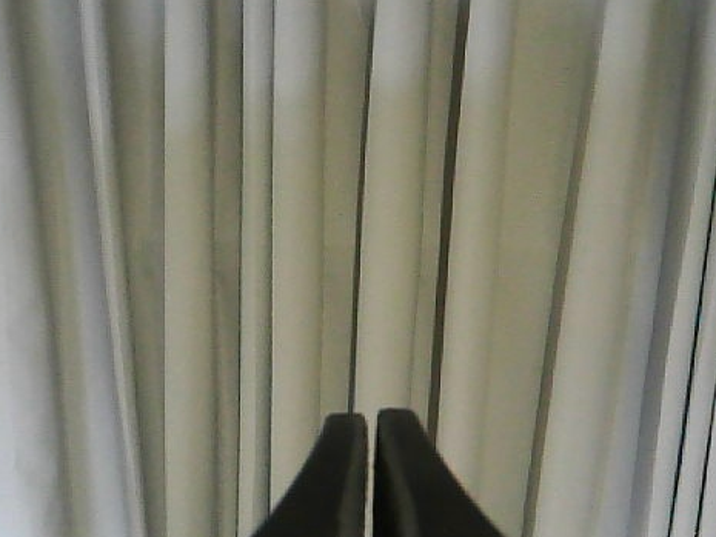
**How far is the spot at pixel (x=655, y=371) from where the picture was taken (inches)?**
40.3

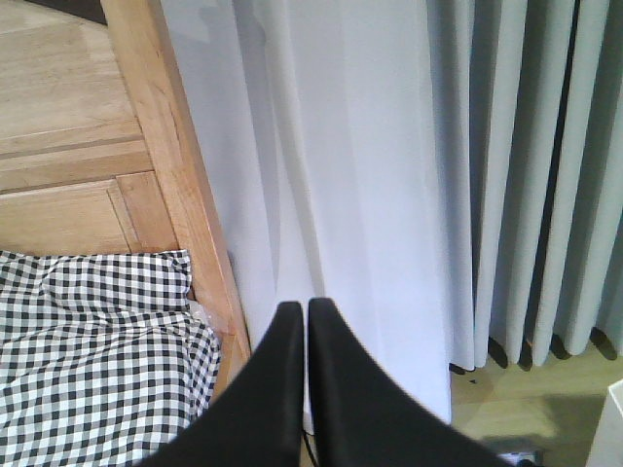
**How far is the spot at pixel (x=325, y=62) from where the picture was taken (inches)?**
30.7

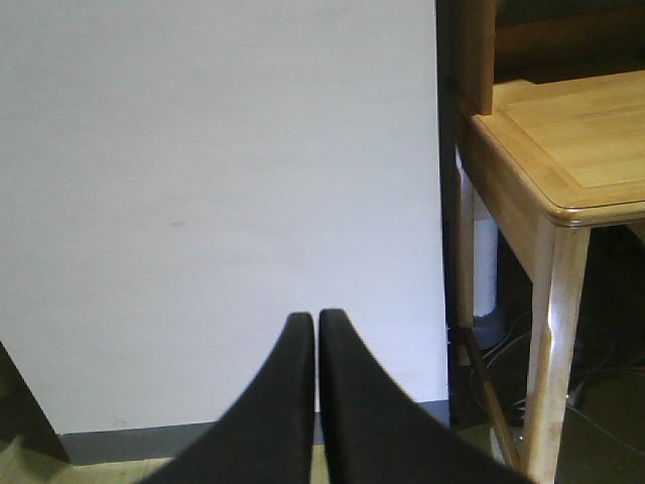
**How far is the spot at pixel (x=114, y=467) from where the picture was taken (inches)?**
44.4

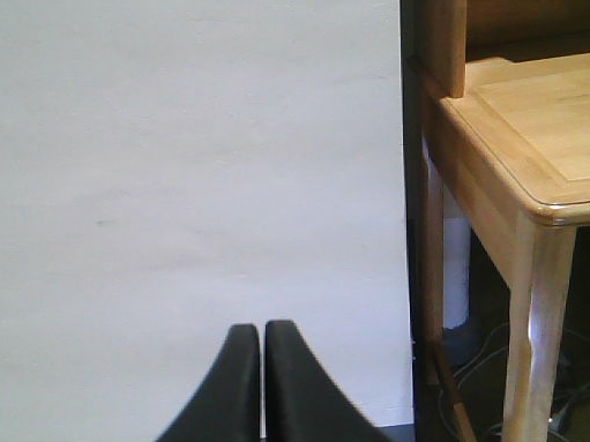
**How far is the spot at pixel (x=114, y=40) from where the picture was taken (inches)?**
27.6

